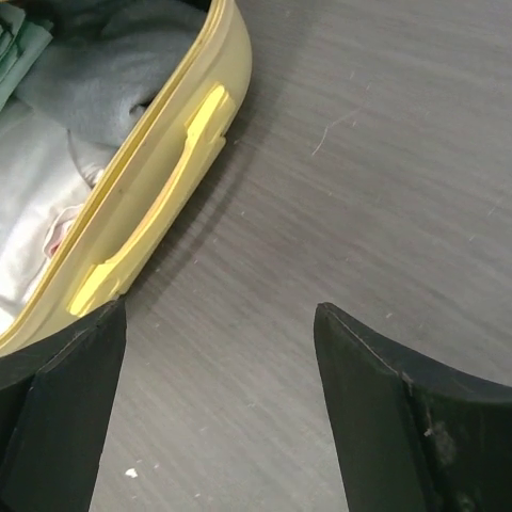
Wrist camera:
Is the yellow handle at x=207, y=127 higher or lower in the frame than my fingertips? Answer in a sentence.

The yellow handle at x=207, y=127 is higher in the frame.

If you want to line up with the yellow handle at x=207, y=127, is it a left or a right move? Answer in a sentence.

The lateral correction needed for the yellow handle at x=207, y=127 is to the left.

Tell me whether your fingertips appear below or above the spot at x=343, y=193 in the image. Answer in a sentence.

The fingertips appear below the spot at x=343, y=193 in the image.

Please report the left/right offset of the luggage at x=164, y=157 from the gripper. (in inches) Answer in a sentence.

Measured sideways from the fingers, the position of the luggage at x=164, y=157 is 2 in to the left.

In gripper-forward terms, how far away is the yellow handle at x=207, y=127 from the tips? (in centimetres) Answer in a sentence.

In the gripper's forward direction, the gap from the tips to the yellow handle at x=207, y=127 measures 21 cm.

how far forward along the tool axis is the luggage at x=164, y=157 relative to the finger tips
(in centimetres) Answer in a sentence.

The axial distance from the jaws to the luggage at x=164, y=157 is 19 cm.

